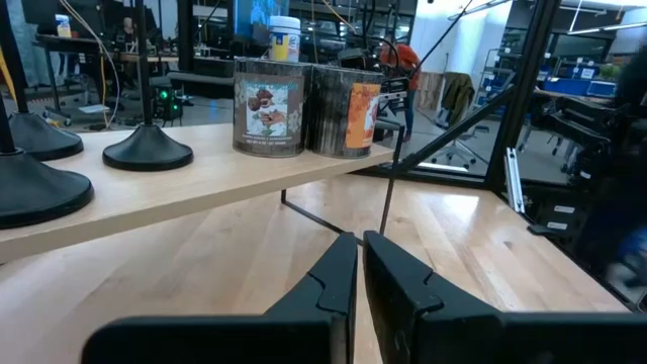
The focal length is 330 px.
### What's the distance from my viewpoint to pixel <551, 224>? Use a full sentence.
Pixel <551, 224> is at a depth of 78.2 centimetres.

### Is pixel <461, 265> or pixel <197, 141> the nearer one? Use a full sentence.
Weighing pixel <461, 265> against pixel <197, 141> for camera distance, the nearer is pixel <197, 141>.

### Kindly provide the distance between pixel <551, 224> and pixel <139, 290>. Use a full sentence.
The 3D distance between pixel <551, 224> and pixel <139, 290> comes to 86.2 centimetres.

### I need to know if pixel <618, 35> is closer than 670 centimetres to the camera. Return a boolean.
True

